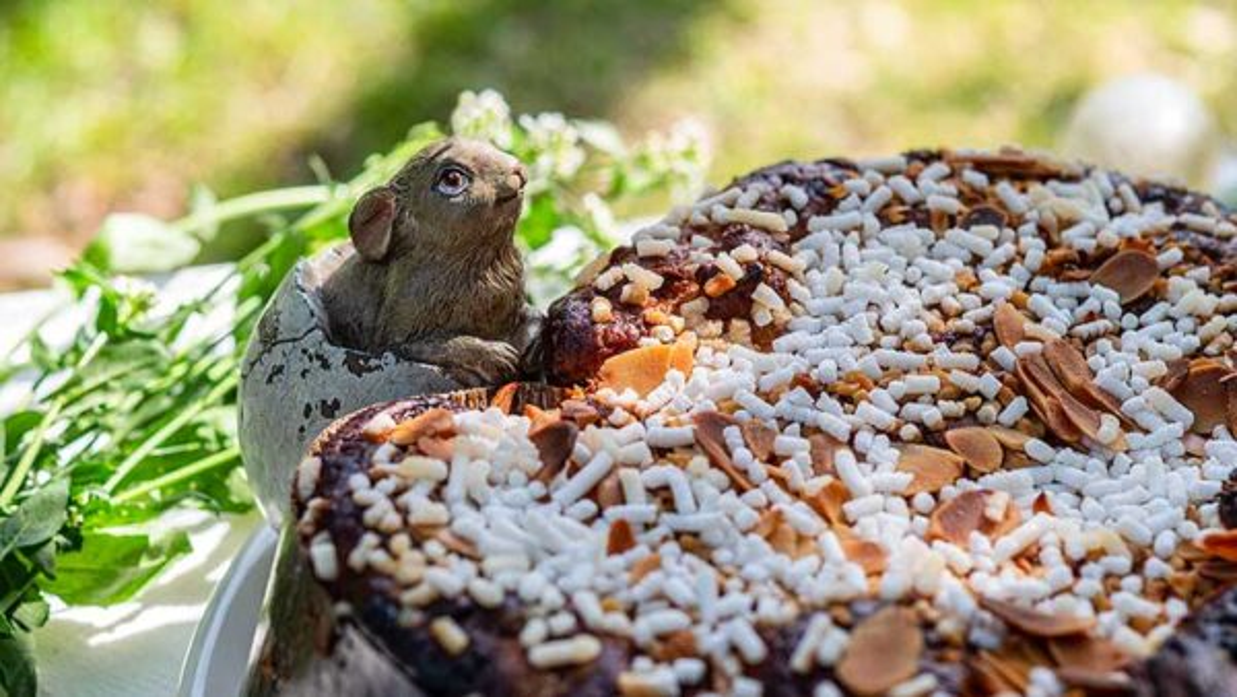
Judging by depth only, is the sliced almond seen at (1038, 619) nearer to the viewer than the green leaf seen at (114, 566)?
yes

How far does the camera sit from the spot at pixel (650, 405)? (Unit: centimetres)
about 45.9 centimetres

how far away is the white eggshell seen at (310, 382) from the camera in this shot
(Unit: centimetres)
about 48.1 centimetres

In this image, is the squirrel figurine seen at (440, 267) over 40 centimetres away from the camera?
yes

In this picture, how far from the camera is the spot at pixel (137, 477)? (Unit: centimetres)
about 54.2 centimetres

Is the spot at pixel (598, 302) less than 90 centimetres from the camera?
yes

